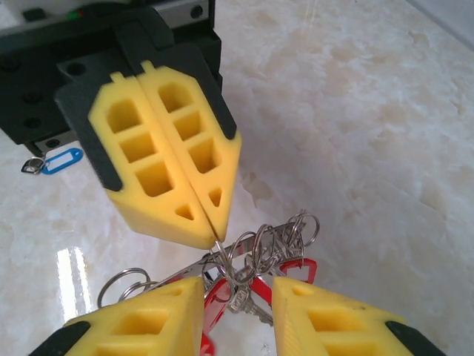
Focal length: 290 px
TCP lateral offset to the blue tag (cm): 21.2 left
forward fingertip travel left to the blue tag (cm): 24.8
